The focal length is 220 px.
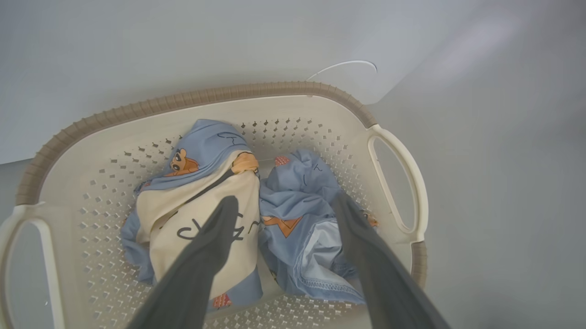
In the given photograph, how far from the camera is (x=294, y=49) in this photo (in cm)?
19.3

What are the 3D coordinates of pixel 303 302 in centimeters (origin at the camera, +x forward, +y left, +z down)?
(24.3, -1.1, 13.7)

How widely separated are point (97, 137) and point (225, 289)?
174mm

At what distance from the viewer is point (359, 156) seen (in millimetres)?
239

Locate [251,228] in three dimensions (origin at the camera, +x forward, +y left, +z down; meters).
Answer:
(0.224, 0.041, 0.052)

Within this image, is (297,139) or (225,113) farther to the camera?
(297,139)

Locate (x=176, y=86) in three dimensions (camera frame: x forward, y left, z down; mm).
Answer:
(198, 105, -81)

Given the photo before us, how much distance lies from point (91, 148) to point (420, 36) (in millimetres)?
317

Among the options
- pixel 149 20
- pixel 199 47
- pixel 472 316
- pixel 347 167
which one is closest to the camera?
pixel 149 20

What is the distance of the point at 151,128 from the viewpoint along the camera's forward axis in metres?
0.192

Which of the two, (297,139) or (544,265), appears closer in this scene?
(297,139)

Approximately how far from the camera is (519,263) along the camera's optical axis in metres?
0.370

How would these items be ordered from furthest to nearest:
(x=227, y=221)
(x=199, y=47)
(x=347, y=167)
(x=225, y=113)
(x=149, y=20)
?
(x=347, y=167) > (x=225, y=113) > (x=199, y=47) > (x=149, y=20) > (x=227, y=221)

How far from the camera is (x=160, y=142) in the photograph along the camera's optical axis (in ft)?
0.692

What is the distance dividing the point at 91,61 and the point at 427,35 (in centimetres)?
29.4

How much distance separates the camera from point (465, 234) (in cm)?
36.3

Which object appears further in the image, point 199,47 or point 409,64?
point 409,64

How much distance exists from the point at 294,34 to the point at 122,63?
13.0 cm

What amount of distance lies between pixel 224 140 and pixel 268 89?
63mm

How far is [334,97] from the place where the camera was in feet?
0.699

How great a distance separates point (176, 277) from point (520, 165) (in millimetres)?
597

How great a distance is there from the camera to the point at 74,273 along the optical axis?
17.0 cm

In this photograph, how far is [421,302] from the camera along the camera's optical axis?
5.5 cm
